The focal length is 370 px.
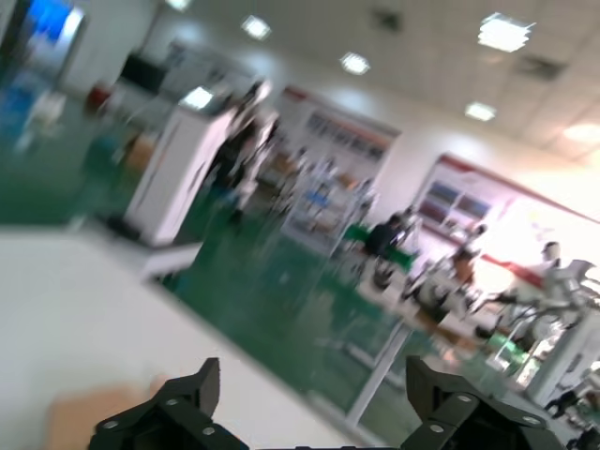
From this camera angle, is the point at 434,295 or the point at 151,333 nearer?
the point at 151,333

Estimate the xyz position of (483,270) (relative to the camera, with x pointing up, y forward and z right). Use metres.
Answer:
(-0.597, 4.966, 2.470)

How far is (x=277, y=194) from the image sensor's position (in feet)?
17.679

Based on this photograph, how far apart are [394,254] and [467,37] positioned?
8.590 feet

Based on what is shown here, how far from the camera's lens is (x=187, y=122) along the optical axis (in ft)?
6.794

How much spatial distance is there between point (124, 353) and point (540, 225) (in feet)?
18.627

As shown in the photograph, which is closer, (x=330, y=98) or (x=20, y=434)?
(x=20, y=434)

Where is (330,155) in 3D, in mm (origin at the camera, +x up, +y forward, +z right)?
(1073, 5528, 435)

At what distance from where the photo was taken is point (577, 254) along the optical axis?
15.860 feet

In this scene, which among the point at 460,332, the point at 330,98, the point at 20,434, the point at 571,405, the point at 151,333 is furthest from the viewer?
the point at 330,98

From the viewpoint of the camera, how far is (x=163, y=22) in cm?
593.0

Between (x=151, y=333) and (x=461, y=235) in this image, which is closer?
(x=151, y=333)

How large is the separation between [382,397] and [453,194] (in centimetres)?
380.7

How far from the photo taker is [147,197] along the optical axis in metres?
2.088

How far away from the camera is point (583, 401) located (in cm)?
230.8

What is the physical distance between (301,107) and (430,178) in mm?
2229

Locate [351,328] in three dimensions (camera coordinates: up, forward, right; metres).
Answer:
(-0.886, 3.188, 0.430)

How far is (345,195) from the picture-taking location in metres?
5.275

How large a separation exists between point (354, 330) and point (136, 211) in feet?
6.667

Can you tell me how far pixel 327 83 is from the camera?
569.9 centimetres

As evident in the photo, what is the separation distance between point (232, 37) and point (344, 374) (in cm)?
547.3

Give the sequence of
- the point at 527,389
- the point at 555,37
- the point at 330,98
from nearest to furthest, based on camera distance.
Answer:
the point at 527,389 < the point at 555,37 < the point at 330,98

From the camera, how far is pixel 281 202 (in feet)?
17.596
